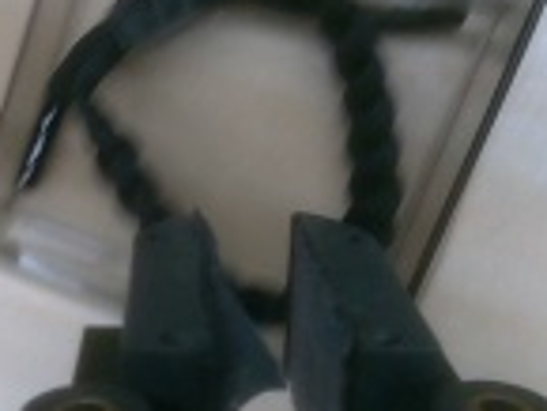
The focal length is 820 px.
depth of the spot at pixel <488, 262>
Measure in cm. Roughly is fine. ~15 cm.
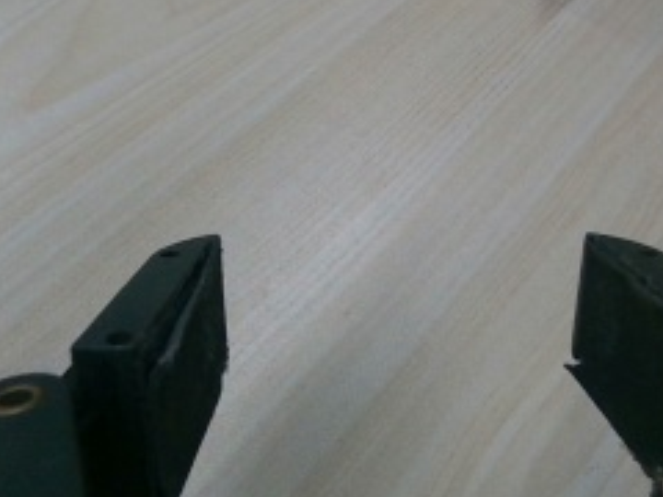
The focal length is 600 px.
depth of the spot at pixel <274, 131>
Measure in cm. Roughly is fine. ~18 cm.
